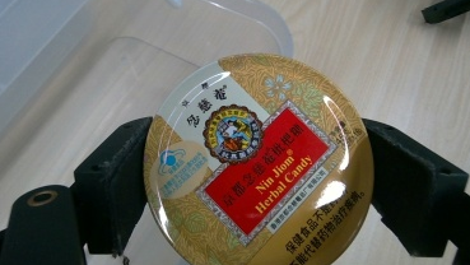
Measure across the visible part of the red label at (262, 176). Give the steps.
Actual size ≈ 3.4 cm
Edges: (226, 213), (310, 129)
Apparent size = sqrt((310 - 226)^2 + (213 - 129)^2) = 119 px
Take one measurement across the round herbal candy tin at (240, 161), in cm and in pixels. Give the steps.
Actual size ≈ 6.7 cm
Edges: (145, 161), (371, 161)
Apparent size = 371 - 145 = 226 px
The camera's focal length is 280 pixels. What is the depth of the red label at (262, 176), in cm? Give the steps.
Distance = focal length * actual size / apparent size = 280 * 3.4 / 119 = 8.0 cm
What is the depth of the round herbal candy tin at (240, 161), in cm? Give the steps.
Distance = focal length * actual size / apparent size = 280 * 6.7 / 226 = 8.3 cm
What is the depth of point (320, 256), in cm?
7.7
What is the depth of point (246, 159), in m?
0.081
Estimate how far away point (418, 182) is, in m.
0.070
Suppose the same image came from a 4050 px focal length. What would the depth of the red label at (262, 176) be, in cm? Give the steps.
Distance = focal length * actual size / apparent size = 4050 * 3.4 / 119 = 115.7 cm
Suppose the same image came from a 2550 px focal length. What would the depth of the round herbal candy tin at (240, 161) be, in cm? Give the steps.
Distance = focal length * actual size / apparent size = 2550 * 6.7 / 226 = 75.6 cm
